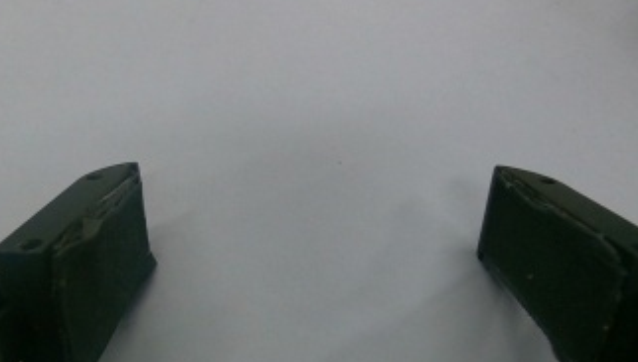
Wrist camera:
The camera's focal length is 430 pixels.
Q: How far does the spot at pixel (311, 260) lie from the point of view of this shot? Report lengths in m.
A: I'd estimate 0.104 m.
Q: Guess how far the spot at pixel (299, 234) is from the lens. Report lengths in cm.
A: Close to 10.8 cm.
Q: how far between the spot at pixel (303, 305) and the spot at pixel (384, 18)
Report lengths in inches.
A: I'd say 4.5 in.
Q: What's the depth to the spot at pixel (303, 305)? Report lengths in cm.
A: Looks like 9.7 cm.
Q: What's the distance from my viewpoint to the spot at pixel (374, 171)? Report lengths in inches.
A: It's 4.8 in away.
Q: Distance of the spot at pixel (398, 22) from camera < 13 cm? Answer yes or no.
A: No.
